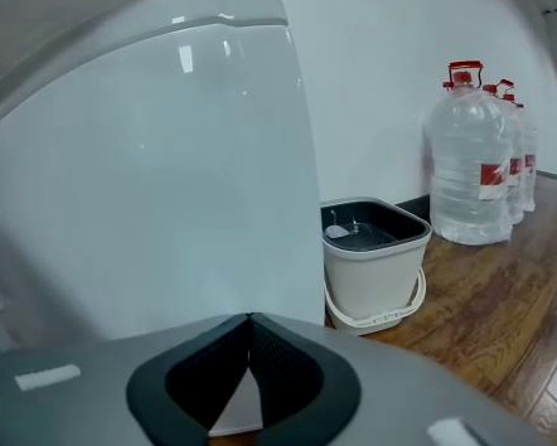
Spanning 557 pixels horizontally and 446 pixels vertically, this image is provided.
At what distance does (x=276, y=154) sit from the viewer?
0.099m

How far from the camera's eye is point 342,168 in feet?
1.733

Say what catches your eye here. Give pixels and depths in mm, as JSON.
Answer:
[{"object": "white bucket", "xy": [371, 251], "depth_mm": 236}]

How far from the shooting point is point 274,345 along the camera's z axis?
83 mm

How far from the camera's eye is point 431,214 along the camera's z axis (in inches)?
23.29

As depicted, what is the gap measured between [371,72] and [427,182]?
43.5 cm

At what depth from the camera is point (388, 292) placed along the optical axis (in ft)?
0.880

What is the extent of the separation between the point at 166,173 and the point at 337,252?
22.6 centimetres

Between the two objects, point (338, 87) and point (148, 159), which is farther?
point (338, 87)

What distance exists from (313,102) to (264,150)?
45.7 cm

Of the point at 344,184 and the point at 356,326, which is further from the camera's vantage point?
the point at 344,184

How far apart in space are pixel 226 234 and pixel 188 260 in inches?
1.04

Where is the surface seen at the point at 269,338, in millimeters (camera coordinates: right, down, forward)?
(-4, 58, 87)

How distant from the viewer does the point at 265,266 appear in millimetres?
108

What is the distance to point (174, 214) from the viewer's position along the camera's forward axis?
9.2 cm

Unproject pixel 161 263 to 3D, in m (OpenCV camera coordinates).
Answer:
(-0.066, 0.024, 0.095)

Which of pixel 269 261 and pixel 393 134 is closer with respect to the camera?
pixel 269 261

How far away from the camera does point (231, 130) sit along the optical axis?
91mm
